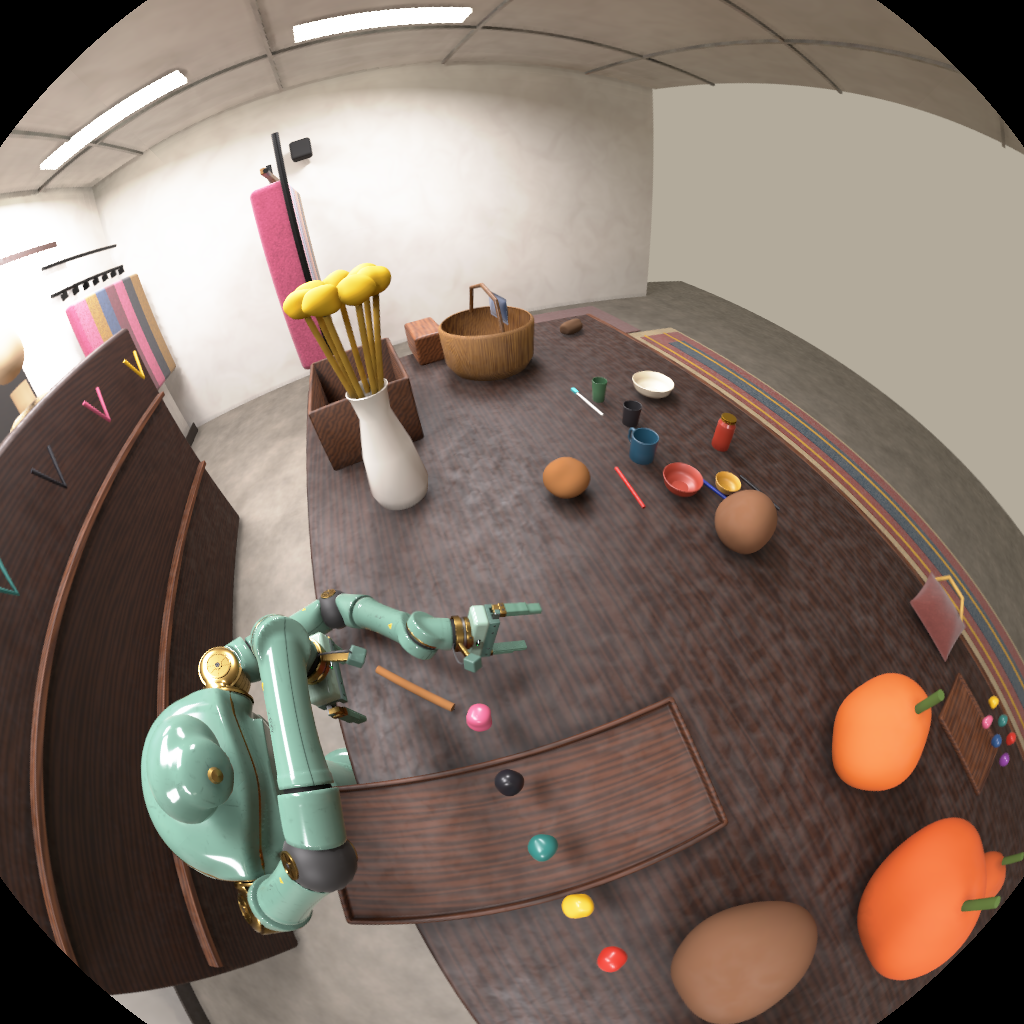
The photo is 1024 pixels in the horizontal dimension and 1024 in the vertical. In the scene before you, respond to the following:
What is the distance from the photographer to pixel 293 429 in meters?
3.004

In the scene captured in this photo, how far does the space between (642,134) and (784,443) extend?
16.383 ft

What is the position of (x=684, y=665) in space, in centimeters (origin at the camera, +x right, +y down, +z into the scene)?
(38.9, 34.6, 74.6)

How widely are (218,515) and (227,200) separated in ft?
10.352

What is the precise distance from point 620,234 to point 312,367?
4.745 meters

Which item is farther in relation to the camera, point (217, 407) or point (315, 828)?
point (217, 407)

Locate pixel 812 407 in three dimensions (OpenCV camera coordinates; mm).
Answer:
(2953, -1027, 2807)

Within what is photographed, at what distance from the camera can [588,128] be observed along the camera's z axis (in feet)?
9.177

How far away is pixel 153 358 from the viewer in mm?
2232

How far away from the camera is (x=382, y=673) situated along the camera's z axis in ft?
2.515

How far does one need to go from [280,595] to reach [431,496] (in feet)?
4.551

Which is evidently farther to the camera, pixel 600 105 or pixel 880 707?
pixel 600 105

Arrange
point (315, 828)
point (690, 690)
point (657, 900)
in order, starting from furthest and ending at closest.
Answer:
point (690, 690) → point (657, 900) → point (315, 828)

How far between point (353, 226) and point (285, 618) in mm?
4144

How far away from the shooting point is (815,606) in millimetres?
784

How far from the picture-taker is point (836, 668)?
659mm

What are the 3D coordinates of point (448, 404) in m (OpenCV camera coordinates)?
(-0.261, -0.443, 1.504)

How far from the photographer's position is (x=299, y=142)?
1.818 m

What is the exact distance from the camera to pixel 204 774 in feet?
0.941

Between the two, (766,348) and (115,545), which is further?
(766,348)

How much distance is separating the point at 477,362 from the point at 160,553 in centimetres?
175.0

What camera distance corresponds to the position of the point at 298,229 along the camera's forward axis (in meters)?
1.694

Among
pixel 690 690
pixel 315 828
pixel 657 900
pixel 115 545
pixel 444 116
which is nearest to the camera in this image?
pixel 315 828
